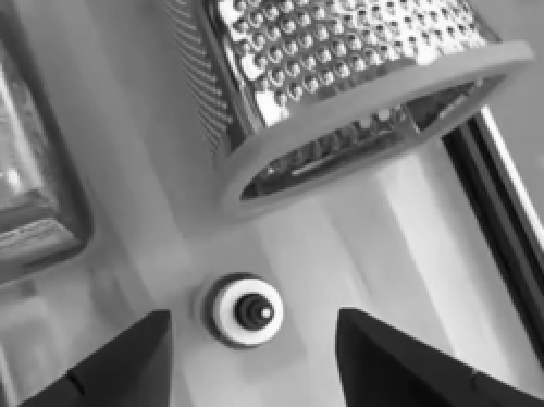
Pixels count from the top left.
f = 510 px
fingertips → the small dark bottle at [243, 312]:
0.093 metres
